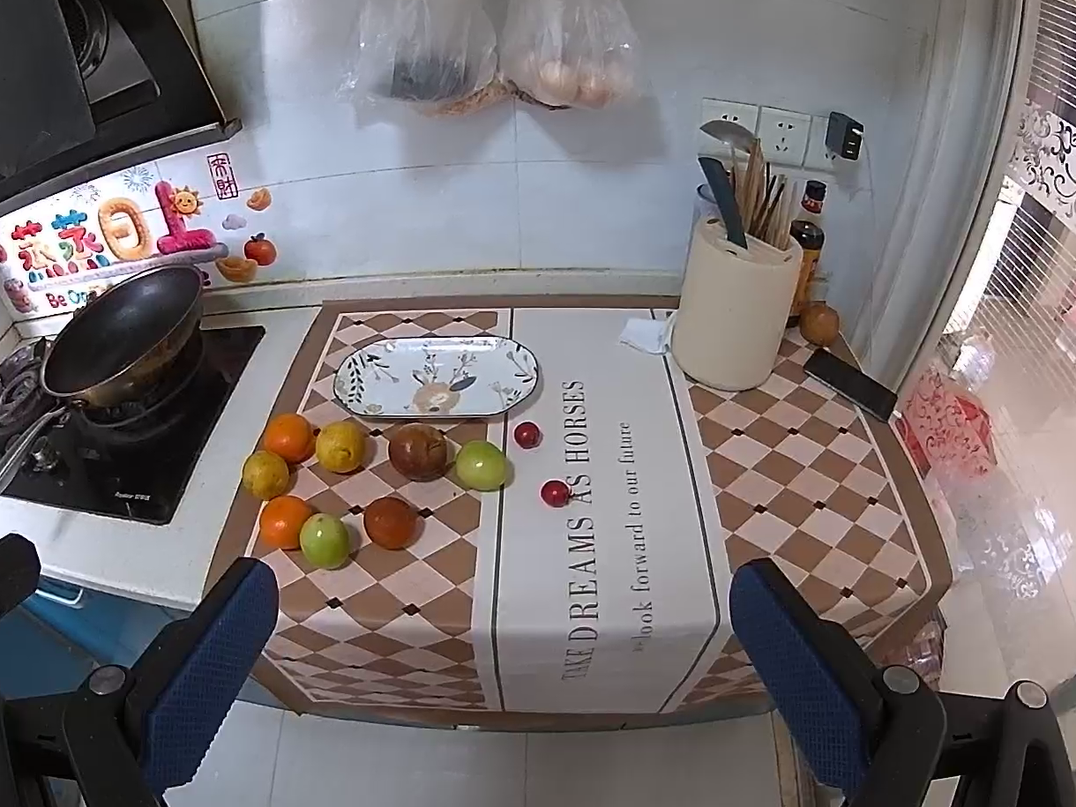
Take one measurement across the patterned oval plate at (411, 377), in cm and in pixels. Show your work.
Actual size ≈ 28.3 cm
Edge pixels: (334, 379), (538, 376)
Size in pixels = √((538 − 334)² + (379 − 376)²) = 204 px
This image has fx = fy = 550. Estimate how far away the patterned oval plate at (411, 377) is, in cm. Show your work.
Distance = focal length × actual size / size in pixels = 550 × 28.3 / 204 = 76.3 cm
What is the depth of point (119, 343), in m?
0.76
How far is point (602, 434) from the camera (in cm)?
67.6
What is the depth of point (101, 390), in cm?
58.3
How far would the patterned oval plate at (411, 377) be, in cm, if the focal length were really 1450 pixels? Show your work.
Distance = focal length × actual size / size in pixels = 1450 × 28.3 / 204 = 201.2 cm
